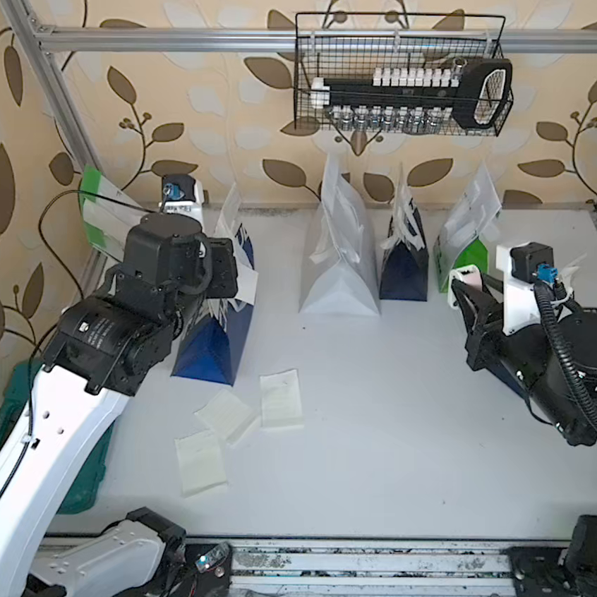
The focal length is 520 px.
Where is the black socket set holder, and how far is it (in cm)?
(475, 93), 85.1 cm
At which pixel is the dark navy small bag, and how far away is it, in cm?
(411, 224), 97.9 cm
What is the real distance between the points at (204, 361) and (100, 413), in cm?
38.1
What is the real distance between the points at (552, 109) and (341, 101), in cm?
48.9
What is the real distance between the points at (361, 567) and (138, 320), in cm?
55.0
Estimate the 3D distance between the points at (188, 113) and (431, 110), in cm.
50.2
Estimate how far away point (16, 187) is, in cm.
92.2
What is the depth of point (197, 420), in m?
0.91
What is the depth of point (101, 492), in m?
0.84
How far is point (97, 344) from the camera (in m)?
0.43
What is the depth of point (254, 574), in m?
0.77
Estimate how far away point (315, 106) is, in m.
0.86
